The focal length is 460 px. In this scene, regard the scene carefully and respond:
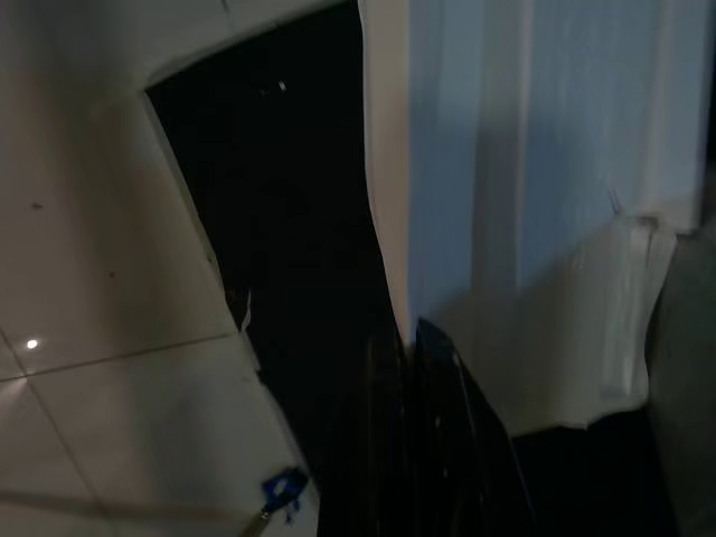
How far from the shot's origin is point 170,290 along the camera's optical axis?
821mm

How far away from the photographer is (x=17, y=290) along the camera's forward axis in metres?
0.861

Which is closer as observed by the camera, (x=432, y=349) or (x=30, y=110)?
(x=432, y=349)

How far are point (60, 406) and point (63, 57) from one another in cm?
65.7

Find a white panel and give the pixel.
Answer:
(526, 201)

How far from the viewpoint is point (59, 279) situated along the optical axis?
85.3 cm

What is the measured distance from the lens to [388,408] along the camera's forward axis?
0.263ft

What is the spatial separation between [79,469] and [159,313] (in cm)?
38.3

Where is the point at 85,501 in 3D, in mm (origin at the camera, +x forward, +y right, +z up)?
(919, -562, -475)

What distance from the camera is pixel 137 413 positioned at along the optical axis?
2.867ft

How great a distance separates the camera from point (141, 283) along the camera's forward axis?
83.3 centimetres

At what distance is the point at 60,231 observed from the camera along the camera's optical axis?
843 millimetres

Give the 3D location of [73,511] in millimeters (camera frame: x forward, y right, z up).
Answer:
(926, -591, -499)

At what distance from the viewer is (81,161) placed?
2.707ft

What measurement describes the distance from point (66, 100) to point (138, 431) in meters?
0.632

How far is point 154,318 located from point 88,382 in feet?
0.648

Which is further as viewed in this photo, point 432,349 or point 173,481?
point 173,481
